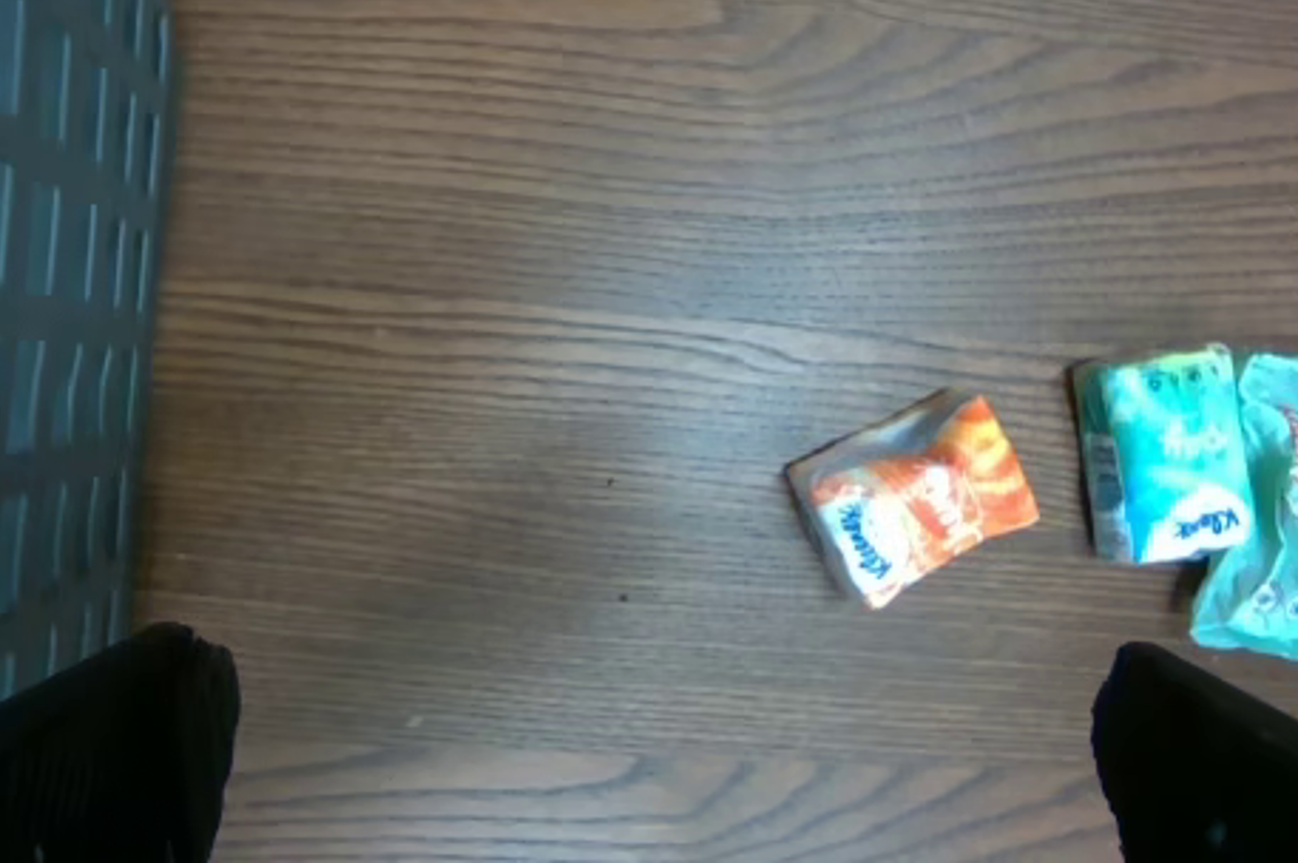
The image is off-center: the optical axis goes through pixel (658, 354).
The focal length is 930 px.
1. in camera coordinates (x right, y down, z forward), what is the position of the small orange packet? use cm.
(8.8, 4.7, 31.6)
